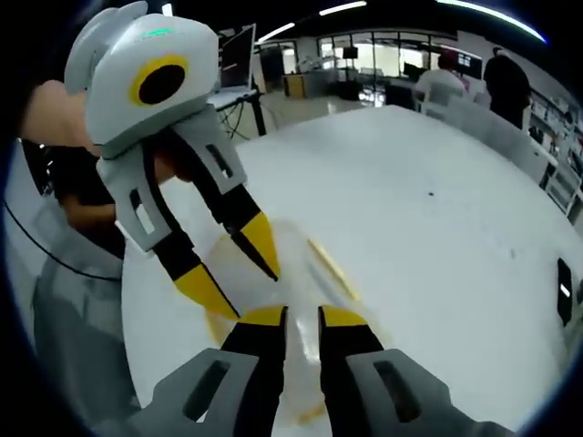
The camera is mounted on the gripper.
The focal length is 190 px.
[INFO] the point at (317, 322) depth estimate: 185 mm
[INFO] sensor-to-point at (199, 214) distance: 336 mm
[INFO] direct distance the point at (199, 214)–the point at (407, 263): 356 mm
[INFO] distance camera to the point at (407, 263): 215 mm
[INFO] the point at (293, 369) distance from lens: 151 mm
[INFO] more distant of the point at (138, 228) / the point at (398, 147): the point at (398, 147)
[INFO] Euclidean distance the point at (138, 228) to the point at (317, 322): 184 mm
